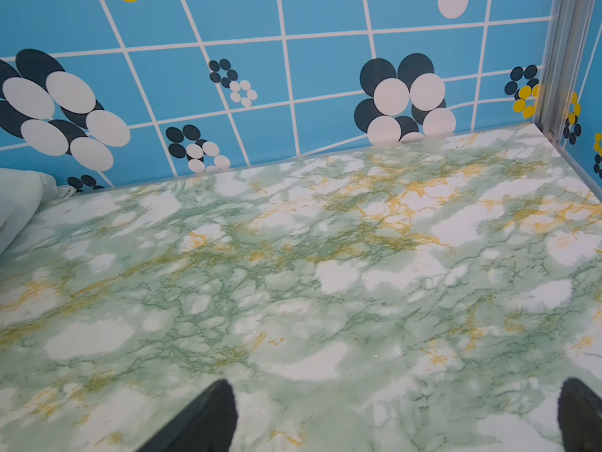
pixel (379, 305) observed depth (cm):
31
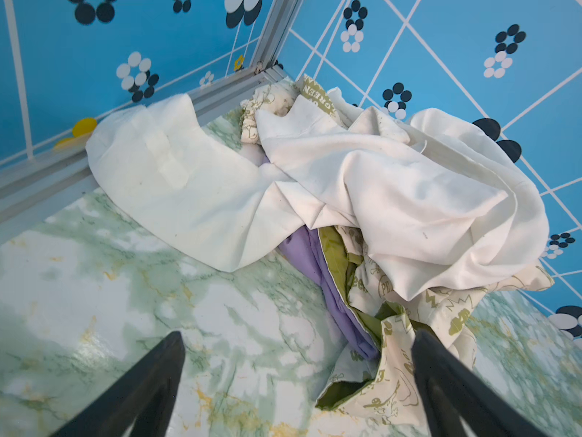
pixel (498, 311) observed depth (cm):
50
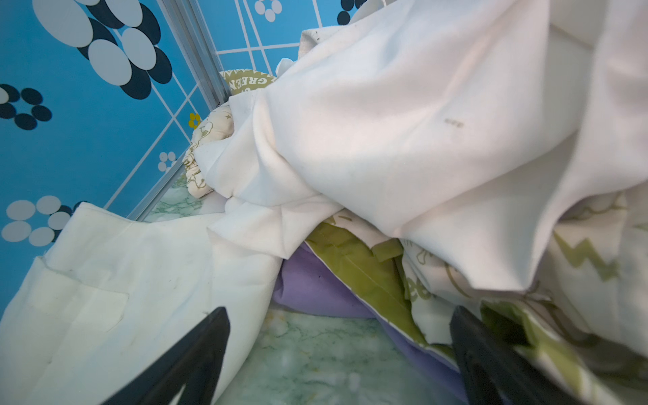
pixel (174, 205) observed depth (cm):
25
